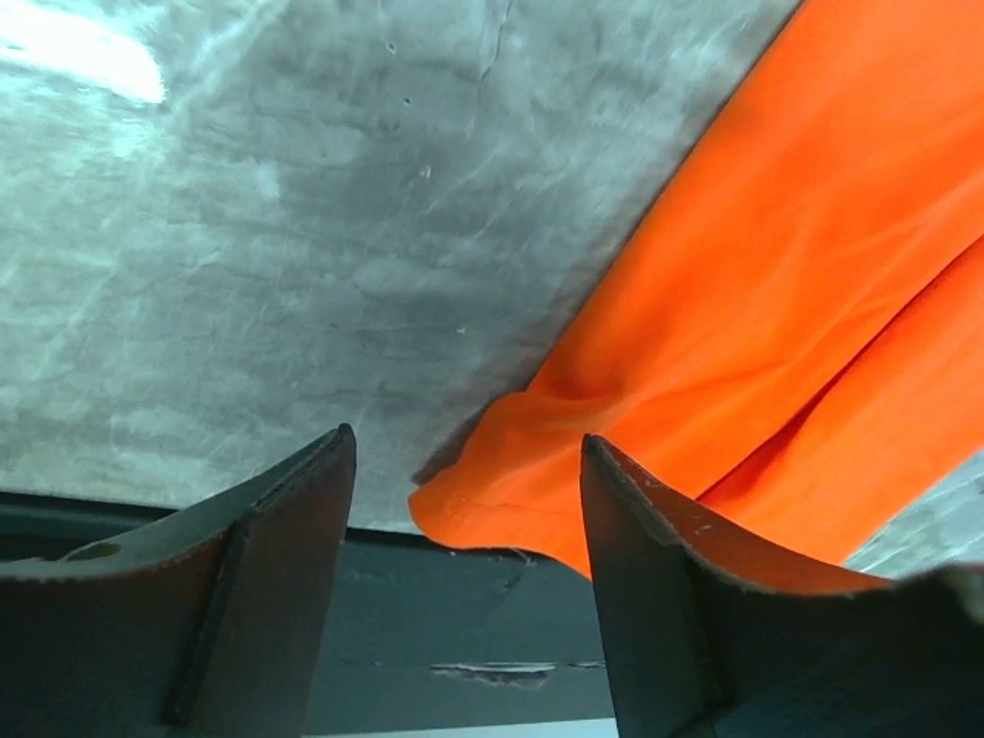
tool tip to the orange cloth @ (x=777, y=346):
107 mm
